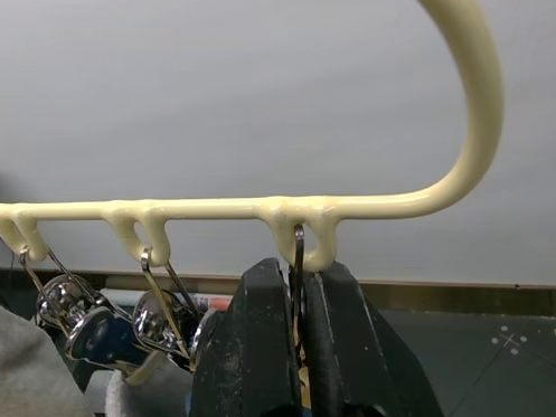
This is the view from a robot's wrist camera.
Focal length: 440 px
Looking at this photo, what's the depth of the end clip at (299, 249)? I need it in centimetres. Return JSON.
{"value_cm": 9.0}
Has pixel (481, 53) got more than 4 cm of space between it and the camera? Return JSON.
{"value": true}
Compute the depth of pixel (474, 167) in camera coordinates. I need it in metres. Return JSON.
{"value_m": 0.077}
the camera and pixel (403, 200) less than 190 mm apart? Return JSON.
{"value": true}
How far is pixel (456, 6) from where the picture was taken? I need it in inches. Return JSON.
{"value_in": 2.7}
